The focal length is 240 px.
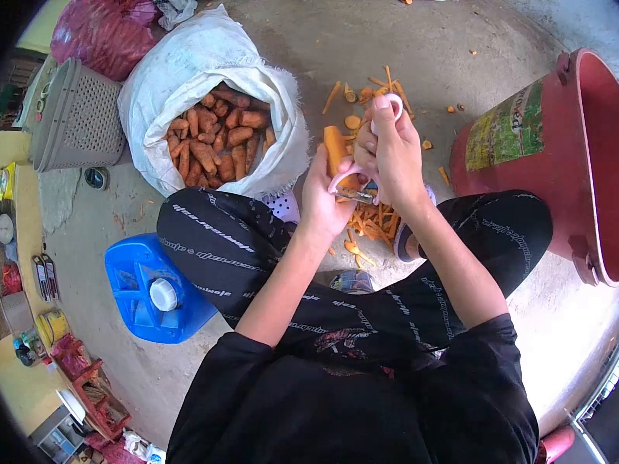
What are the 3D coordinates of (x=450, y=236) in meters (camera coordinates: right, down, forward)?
(0.158, 0.005, 0.235)

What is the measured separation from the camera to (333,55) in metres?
0.624

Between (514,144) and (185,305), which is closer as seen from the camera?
(514,144)

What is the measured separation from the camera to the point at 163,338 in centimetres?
45.9

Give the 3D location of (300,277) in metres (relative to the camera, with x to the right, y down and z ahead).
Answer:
(-0.012, 0.061, 0.314)

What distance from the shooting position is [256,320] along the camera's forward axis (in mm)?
310

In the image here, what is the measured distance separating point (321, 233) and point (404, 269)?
0.500 m

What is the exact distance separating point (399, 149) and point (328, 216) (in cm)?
12.0

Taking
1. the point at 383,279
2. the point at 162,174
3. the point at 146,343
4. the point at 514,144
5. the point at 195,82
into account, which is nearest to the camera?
the point at 514,144

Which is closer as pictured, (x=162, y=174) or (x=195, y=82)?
(x=195, y=82)

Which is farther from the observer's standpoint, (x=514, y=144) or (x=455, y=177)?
(x=455, y=177)

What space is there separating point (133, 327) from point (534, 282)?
141.4 cm

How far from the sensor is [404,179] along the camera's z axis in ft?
0.733

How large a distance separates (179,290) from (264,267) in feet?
0.847

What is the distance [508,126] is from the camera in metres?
0.299

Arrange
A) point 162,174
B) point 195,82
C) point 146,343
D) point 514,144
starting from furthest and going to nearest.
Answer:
1. point 146,343
2. point 162,174
3. point 195,82
4. point 514,144

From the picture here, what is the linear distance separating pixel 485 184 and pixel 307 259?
0.441 m

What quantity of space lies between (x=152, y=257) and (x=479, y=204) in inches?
25.34

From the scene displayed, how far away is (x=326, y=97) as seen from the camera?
0.654m

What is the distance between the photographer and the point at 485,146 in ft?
1.298

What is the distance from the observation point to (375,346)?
32.4 centimetres

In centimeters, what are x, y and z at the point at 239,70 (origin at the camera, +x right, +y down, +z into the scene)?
(-18.5, -40.3, 48.0)

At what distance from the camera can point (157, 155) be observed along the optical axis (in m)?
0.557
